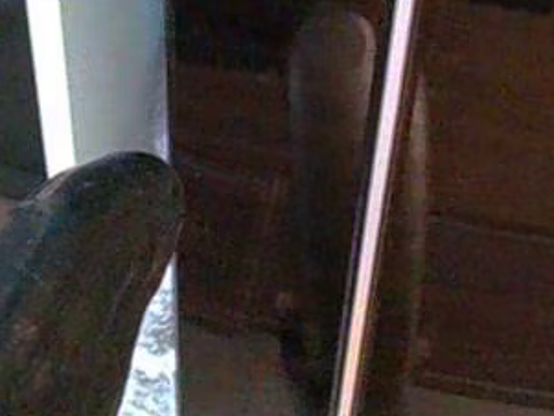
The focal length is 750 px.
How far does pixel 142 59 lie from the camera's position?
0.43 m

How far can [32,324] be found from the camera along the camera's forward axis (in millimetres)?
66

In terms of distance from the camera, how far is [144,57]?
0.43 m

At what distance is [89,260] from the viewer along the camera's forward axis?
3.01 inches

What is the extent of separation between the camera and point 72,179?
0.280 feet

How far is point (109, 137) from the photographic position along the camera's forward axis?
0.43m

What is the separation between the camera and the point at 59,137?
0.40 meters
